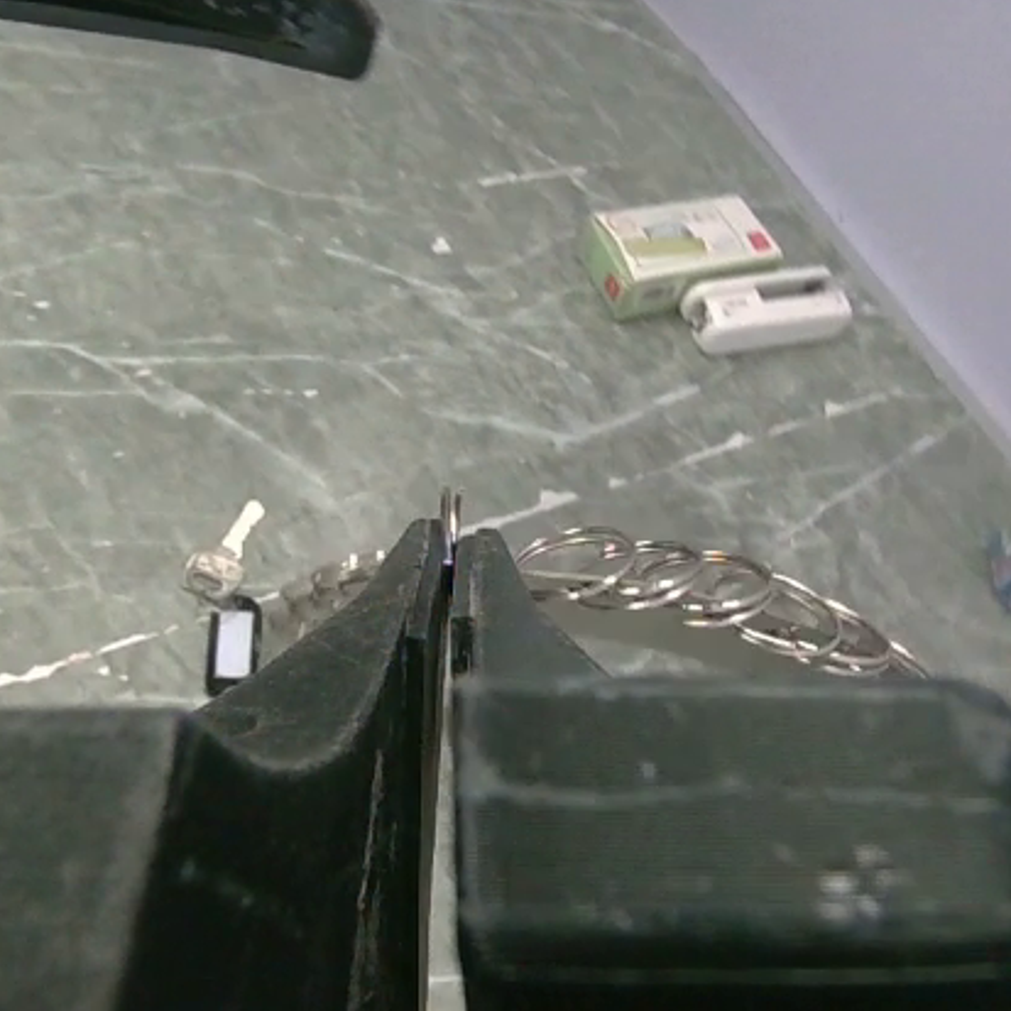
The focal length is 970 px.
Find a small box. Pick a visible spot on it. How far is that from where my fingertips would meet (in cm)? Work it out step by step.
Where the fingertips would meet: pixel (475, 535), depth: about 14.9 cm
Small box: pixel (654, 250), depth: about 55.9 cm
Forward = object depth - fingertip depth = 55.9 - 14.9 = 41.0 cm
Right of the fingertips: about 9.5 cm
Down from the fingertips: about -11.9 cm
Straight-line distance = sqrt(forward^2 + right^2 + down^2) = sqrt(41.0^2 + 9.5^2 + (-11.9)^2) = 43.7 cm
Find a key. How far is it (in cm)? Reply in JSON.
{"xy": [214, 574], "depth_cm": 42.9}
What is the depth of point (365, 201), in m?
0.583
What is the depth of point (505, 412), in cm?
51.6
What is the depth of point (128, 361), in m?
0.483
